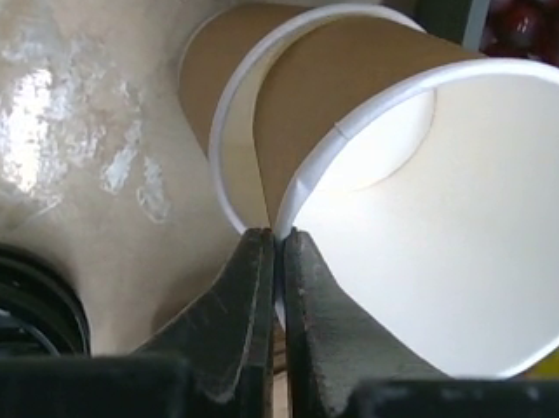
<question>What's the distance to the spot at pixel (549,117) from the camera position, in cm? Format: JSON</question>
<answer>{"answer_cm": 16.3}</answer>
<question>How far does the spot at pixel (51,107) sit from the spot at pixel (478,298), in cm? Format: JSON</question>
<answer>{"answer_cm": 18.1}</answer>
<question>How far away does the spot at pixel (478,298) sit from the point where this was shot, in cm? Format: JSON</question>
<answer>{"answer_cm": 18.4}</answer>
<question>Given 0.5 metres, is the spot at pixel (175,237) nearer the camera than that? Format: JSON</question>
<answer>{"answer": true}</answer>
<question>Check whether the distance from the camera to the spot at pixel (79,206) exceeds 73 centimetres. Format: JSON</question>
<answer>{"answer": false}</answer>
